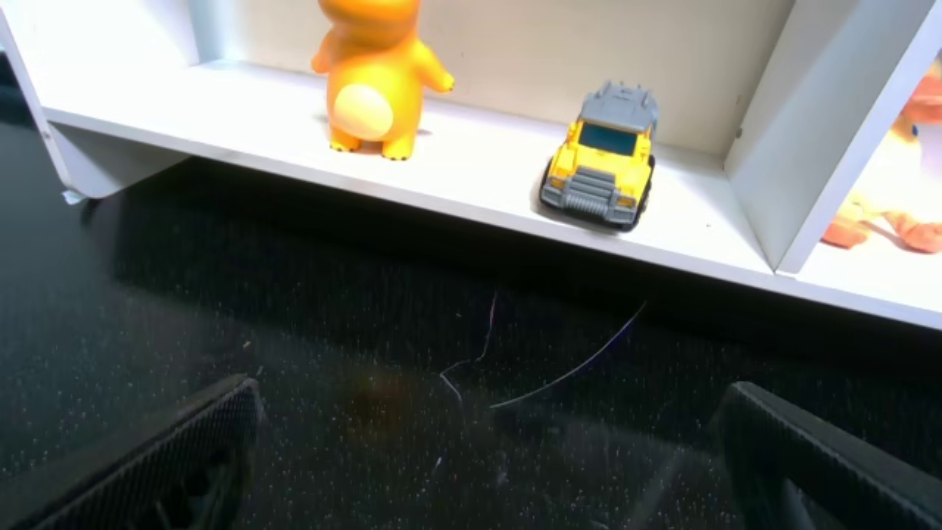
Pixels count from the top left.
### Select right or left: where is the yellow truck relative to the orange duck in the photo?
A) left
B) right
B)

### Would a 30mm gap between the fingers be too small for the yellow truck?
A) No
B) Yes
B)

